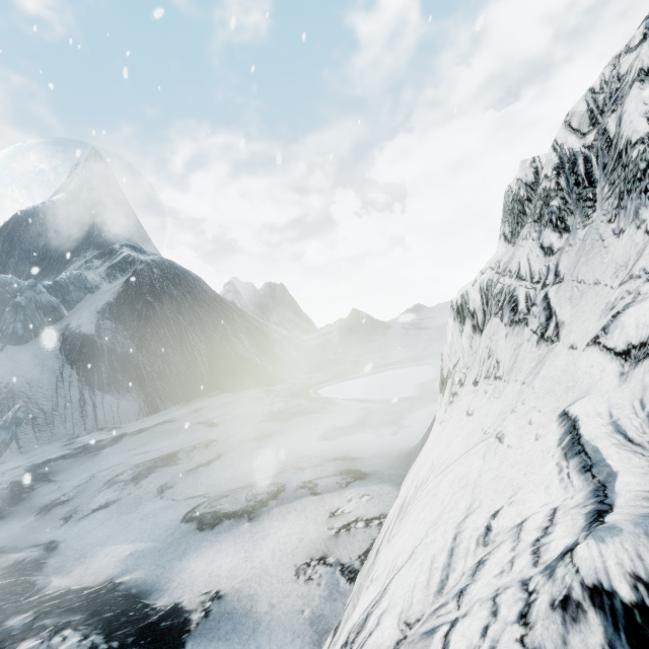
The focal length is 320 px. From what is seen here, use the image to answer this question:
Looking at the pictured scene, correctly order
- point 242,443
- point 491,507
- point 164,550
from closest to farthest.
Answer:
point 491,507 < point 164,550 < point 242,443

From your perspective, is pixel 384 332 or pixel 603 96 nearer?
pixel 603 96

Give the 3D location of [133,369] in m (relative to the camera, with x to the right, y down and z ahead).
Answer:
(-10.24, 2.42, 17.39)

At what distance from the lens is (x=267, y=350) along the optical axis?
75.2ft

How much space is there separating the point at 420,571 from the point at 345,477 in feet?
11.6

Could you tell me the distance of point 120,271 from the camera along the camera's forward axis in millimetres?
26406

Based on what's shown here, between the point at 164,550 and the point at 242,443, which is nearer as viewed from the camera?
the point at 164,550

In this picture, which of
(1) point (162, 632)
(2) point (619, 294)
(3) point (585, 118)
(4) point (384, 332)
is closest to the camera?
(2) point (619, 294)

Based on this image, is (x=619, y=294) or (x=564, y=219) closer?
(x=619, y=294)

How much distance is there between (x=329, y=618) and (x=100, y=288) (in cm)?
2802

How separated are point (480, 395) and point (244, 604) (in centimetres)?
270

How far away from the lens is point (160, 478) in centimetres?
669

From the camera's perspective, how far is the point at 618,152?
2342mm

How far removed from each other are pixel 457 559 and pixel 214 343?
20528mm

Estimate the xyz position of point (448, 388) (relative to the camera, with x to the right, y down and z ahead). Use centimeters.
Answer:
(135, 70, 352)

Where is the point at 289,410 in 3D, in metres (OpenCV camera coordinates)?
(-1.09, 2.67, 10.12)

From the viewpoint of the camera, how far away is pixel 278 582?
9.78 feet

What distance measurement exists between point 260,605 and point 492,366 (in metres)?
2.80

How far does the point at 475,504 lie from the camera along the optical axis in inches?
62.3

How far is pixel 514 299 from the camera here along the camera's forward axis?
8.66ft

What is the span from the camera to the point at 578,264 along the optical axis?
92.6 inches

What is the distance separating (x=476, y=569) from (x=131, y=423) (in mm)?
16301

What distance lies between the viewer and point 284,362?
22.5 metres
